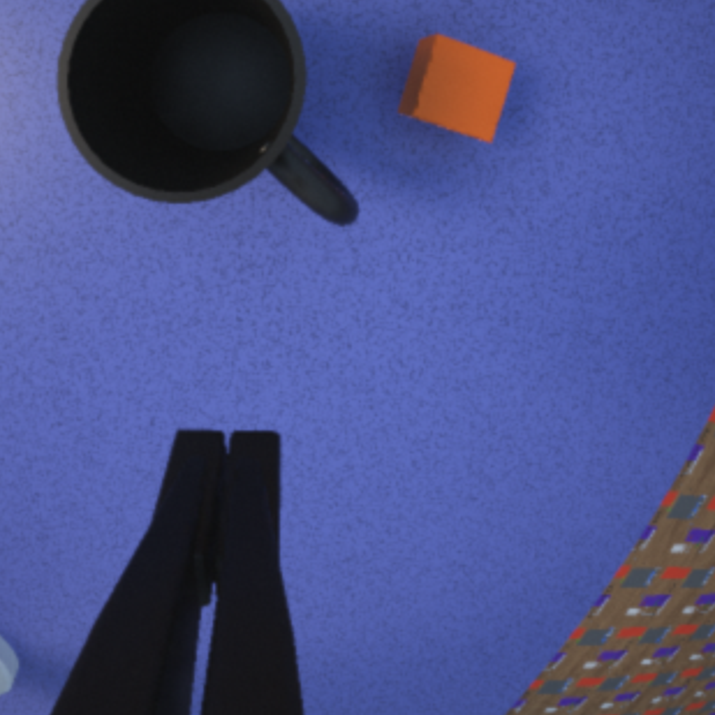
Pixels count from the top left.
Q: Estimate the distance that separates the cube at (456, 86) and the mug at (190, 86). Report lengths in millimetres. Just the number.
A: 109
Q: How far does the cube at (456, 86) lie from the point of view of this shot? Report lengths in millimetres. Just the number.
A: 214
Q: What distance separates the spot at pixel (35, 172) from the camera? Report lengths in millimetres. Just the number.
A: 239
